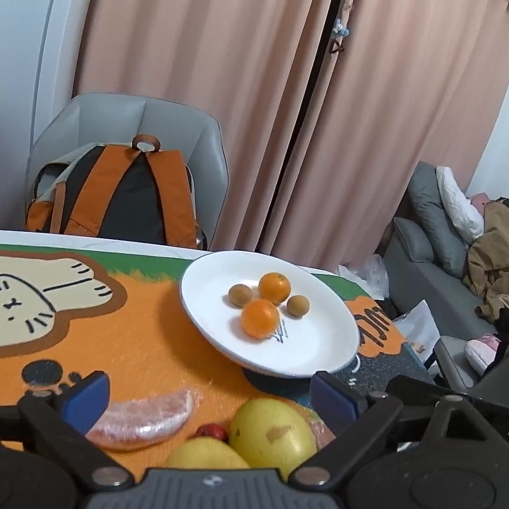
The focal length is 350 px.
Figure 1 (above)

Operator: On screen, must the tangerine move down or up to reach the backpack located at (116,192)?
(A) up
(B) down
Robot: (A)
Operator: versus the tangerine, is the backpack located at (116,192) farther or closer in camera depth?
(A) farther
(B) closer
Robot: (A)
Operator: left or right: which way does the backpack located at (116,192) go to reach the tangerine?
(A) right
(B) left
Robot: (A)
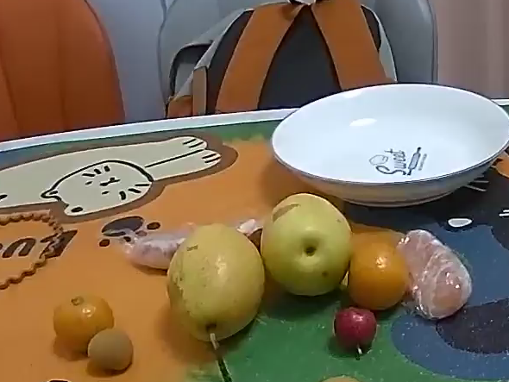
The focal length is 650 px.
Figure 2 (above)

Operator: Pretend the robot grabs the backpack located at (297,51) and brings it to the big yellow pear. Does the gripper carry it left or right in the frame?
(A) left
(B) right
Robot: (A)
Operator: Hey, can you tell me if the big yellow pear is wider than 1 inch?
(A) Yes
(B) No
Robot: (A)
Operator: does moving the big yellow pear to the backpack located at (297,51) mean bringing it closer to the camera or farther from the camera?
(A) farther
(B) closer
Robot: (A)
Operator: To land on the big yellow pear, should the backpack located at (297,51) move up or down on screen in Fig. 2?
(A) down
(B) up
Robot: (A)
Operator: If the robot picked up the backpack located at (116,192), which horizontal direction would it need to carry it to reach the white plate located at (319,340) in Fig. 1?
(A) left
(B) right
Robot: (B)
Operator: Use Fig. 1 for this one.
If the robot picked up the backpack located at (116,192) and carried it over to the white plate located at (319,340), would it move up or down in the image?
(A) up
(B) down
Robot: (B)
